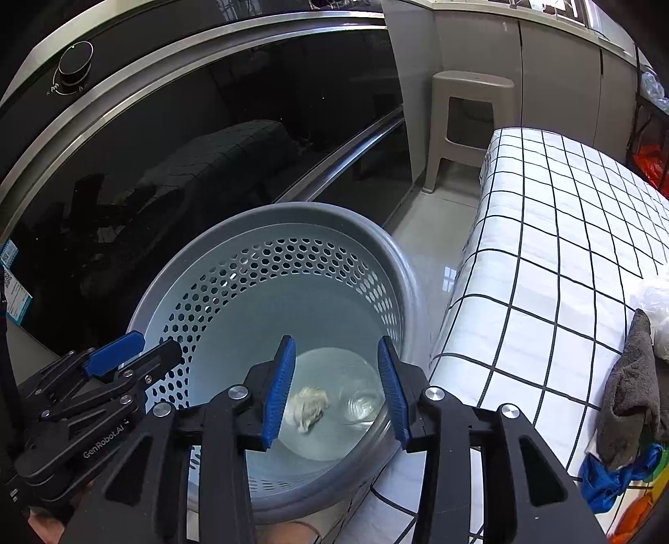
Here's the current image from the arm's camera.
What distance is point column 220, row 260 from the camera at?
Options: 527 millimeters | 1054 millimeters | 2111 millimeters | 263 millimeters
263 millimeters
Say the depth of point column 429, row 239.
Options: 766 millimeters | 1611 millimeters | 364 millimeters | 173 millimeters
766 millimeters
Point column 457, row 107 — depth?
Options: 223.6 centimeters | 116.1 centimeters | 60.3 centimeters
60.3 centimeters
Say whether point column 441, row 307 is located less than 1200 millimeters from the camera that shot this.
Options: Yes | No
Yes
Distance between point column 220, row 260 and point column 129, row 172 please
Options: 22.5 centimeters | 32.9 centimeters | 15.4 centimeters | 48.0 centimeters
15.4 centimeters
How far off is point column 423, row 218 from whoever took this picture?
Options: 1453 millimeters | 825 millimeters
825 millimeters
